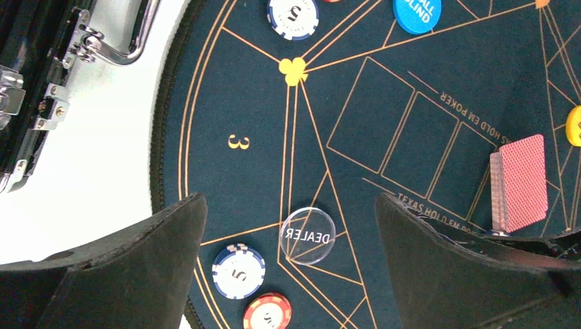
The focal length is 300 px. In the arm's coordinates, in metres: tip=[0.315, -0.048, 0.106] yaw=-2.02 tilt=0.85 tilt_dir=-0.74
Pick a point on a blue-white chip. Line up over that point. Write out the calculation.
Blue-white chip: pixel (238, 271)
Spot straight below the gripper: (252, 178)
Offset right in the picture: about -0.014 m
Offset up in the picture: about -0.072 m
Picture right, in the arm's axes = (cos(yaw), sin(yaw)) = (cos(-2.02), sin(-2.02)) = (-0.434, -0.901)
Picture up, in the arm's axes = (-sin(yaw), cos(yaw)) = (0.901, -0.434)
Move = offset right * picture right + offset up * picture up = -0.014 * (-0.434, -0.901) + (-0.072) * (0.901, -0.434) = (-0.059, 0.044) m
Goal = tip + move = (0.315, -0.048) + (-0.059, 0.044) = (0.256, -0.004) m
Length of the move = sqrt((-0.059)^2 + 0.044^2) = 0.074 m
Lined up before the move (within 0.02 m)? 0.074 >= 0.02, so no
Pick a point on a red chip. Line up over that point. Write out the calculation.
Red chip: pixel (267, 312)
Spot straight below the gripper: (252, 178)
Offset right in the picture: about 0.010 m
Offset up in the picture: about -0.114 m
Picture right, in the arm's axes = (cos(yaw), sin(yaw)) = (cos(-2.02), sin(-2.02)) = (-0.434, -0.901)
Picture up, in the arm's axes = (-sin(yaw), cos(yaw)) = (0.901, -0.434)
Move = offset right * picture right + offset up * picture up = 0.010 * (-0.434, -0.901) + (-0.114) * (0.901, -0.434) = (-0.107, 0.040) m
Goal = tip + move = (0.315, -0.048) + (-0.107, 0.040) = (0.208, -0.008) m
Length of the move = sqrt((-0.107)^2 + 0.040^2) = 0.114 m
Lined up before the move (within 0.02 m)? 0.114 >= 0.02, so no
